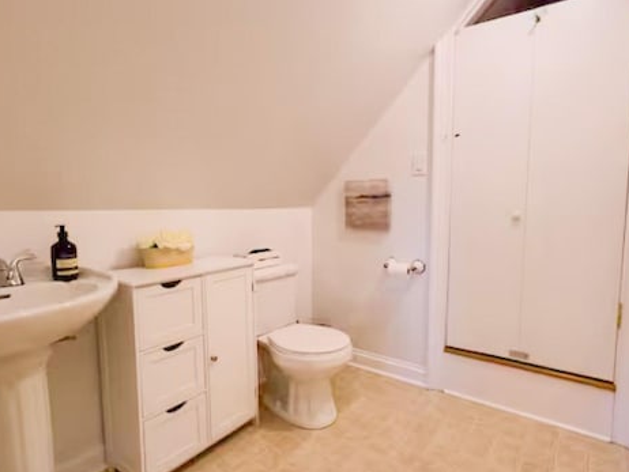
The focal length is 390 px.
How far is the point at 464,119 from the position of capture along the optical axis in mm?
2038

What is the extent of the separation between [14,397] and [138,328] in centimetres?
39

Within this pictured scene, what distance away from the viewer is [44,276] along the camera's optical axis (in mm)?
1465

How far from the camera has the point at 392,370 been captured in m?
2.42

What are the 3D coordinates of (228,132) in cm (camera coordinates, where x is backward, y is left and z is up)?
(-175, 39, 47)

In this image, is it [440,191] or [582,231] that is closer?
[582,231]

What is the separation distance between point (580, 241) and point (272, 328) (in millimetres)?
1582

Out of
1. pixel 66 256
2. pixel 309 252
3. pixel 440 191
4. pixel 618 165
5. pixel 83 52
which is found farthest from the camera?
pixel 309 252

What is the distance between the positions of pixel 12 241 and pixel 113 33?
828 millimetres

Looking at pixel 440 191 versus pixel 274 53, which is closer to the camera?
pixel 274 53

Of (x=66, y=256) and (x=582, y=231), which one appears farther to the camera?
(x=582, y=231)

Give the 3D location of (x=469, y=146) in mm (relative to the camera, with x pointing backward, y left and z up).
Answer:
(-2036, -821, 476)

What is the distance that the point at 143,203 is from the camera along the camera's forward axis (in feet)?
5.73

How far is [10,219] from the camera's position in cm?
140

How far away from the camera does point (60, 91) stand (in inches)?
47.3

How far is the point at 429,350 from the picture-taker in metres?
2.24

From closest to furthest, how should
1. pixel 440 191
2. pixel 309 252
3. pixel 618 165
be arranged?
1. pixel 618 165
2. pixel 440 191
3. pixel 309 252

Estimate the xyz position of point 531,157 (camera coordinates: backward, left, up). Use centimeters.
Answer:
(-186, -106, 38)

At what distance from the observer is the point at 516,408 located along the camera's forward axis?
2.00 metres

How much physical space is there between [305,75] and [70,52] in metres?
0.92

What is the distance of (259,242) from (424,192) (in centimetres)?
102

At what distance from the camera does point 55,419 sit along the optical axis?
152 centimetres

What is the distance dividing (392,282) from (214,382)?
1.20 meters
